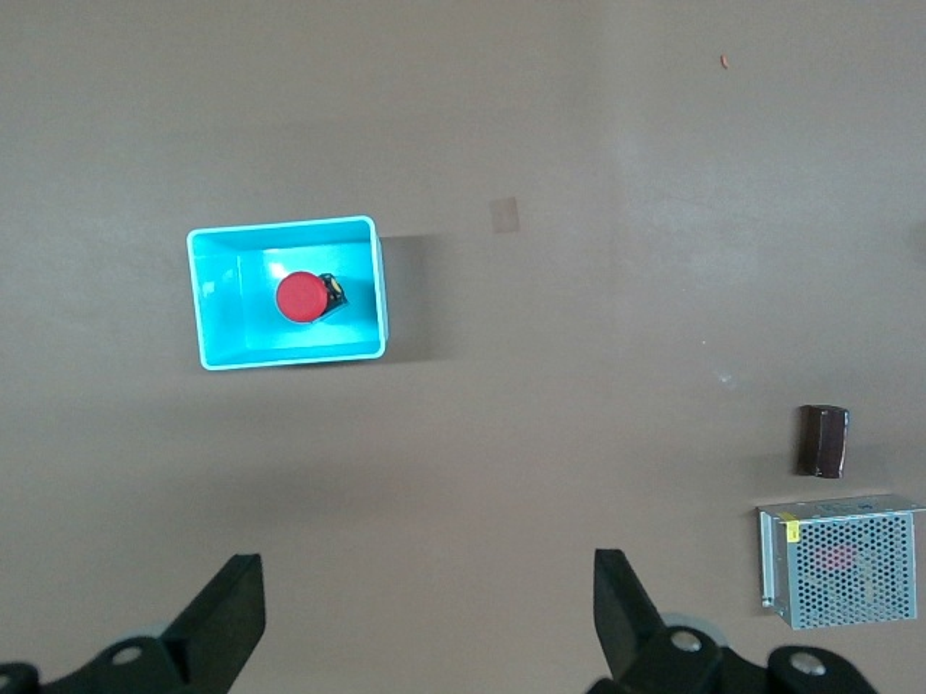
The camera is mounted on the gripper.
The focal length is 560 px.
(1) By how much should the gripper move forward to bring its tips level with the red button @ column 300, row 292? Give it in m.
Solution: Still 0.265 metres.
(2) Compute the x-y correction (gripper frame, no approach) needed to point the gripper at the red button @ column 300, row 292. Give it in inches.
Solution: It's 4.6 inches to the left and 3.3 inches up.
